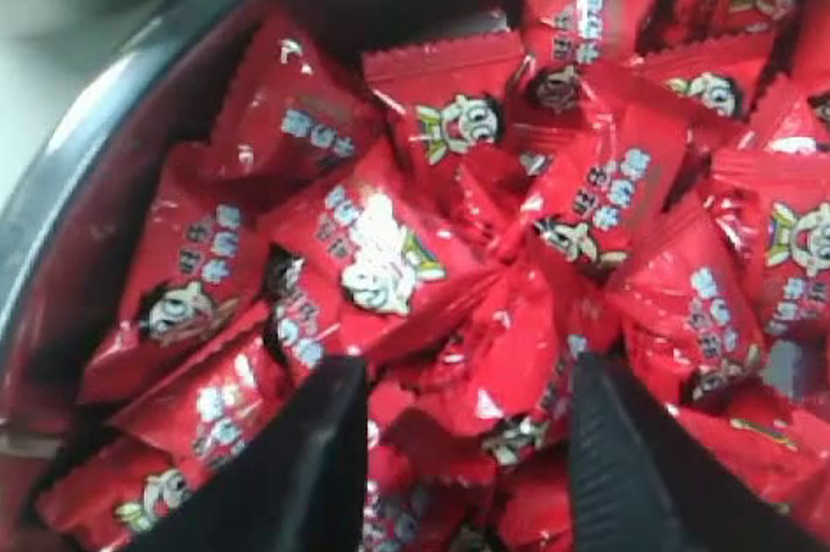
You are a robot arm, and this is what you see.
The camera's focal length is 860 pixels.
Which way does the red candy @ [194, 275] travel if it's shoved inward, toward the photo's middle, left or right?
Right
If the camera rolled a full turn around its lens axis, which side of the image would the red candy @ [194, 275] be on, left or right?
Left
